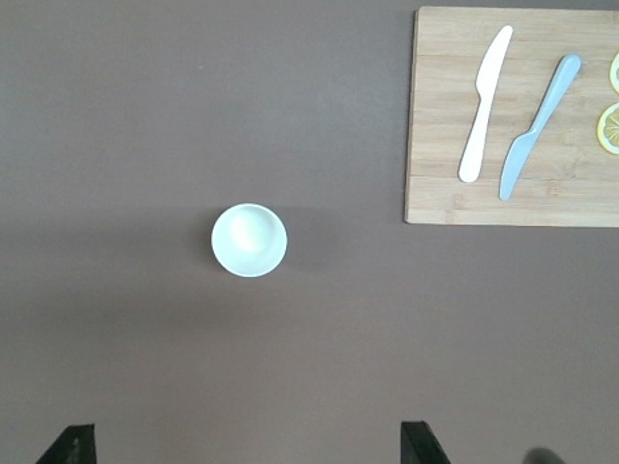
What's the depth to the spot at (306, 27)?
It's 580 millimetres away.
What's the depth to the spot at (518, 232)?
It's 629 millimetres away.
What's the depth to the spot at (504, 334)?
It's 647 millimetres away.
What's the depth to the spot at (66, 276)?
It's 602 millimetres away.
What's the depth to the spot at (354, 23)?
It's 583 millimetres away.
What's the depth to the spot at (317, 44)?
It's 584 millimetres away.
